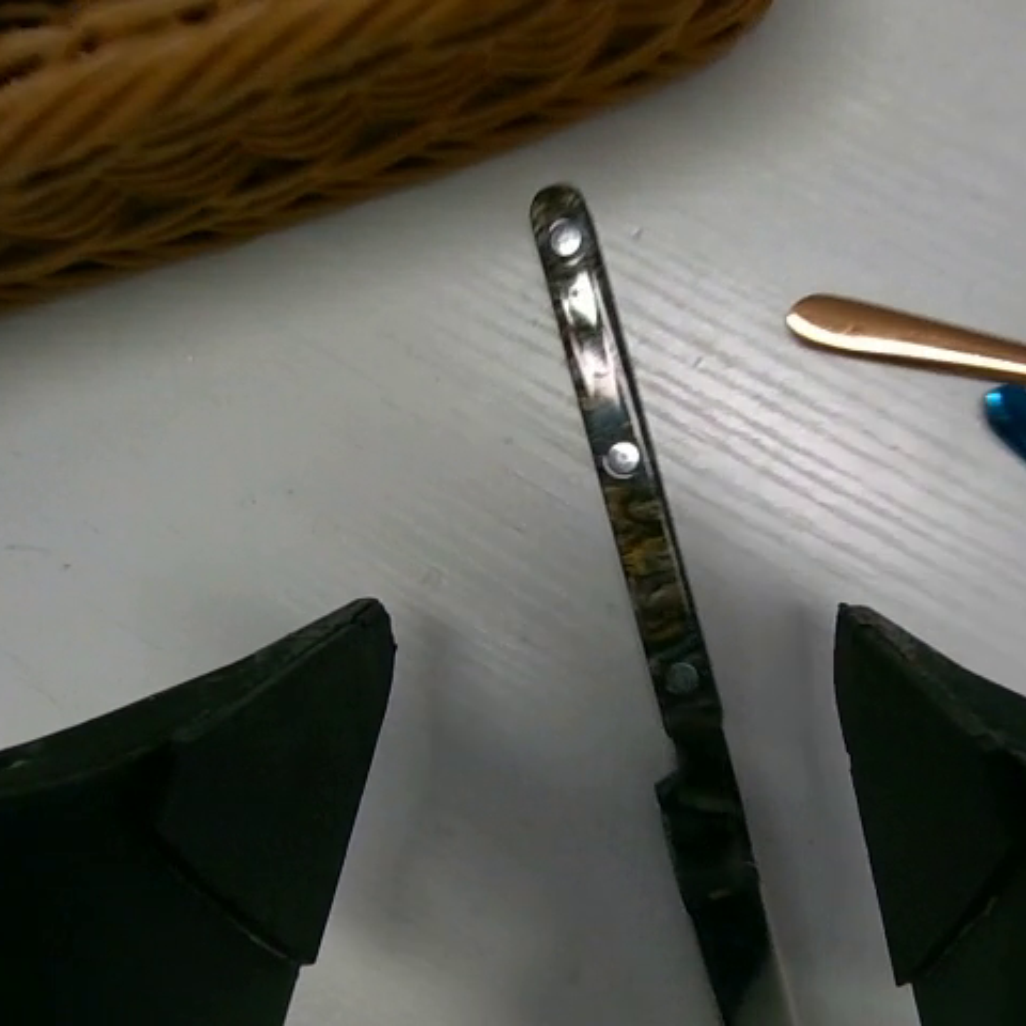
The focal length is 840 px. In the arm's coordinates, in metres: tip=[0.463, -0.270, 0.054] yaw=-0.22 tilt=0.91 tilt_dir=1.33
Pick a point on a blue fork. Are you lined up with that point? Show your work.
Blue fork: at (1022, 422)
Where the gripper would land, going straight down: (611, 604)
Error right in the image ≈ 0.085 m
Error up in the image ≈ 0.037 m
Image right, in the arm's axes = (cos(yaw), sin(yaw)) = (cos(-0.22), sin(-0.22)) = (0.976, -0.218)
Image up, in the arm's axes = (-sin(yaw), cos(yaw)) = (0.218, 0.976)
Move = error right × image right + error up × image up = 0.085 × (0.976, -0.218) + 0.037 × (0.218, 0.976) = (0.091, 0.018) m
Goal = tip + move = (0.463, -0.270) + (0.091, 0.018) = (0.554, -0.252) m
Length of the move = √(0.091² + 0.018²) = 0.093 m
Lined up (within 0.02 m)? 0.093 ≥ 0.02, so no
